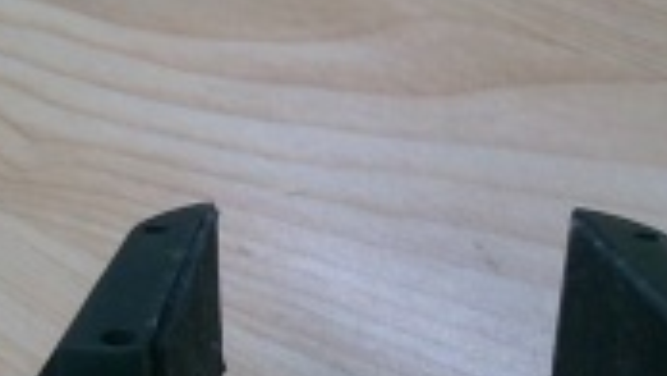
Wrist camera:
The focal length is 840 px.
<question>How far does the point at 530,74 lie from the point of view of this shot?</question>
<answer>Maybe 177mm.</answer>
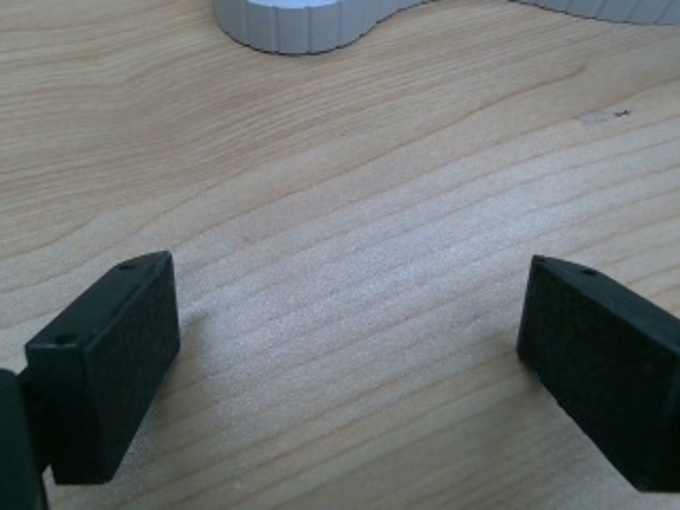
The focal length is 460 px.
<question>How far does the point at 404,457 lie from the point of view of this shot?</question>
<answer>Maybe 93mm.</answer>
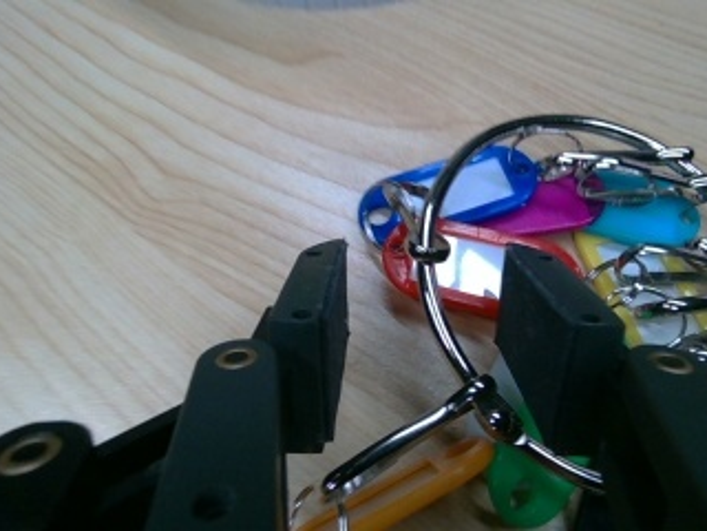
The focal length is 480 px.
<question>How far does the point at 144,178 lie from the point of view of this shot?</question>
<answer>Maybe 144mm.</answer>
